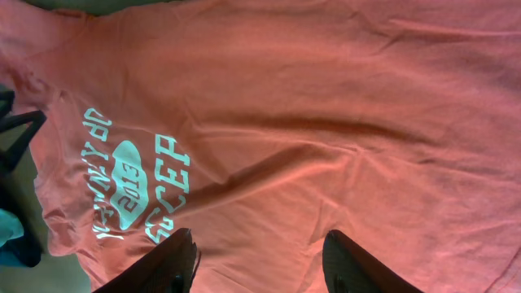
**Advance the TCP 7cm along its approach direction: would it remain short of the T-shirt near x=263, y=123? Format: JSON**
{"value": true}

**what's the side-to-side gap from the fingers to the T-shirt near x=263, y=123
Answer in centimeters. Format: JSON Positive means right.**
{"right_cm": 0.4}

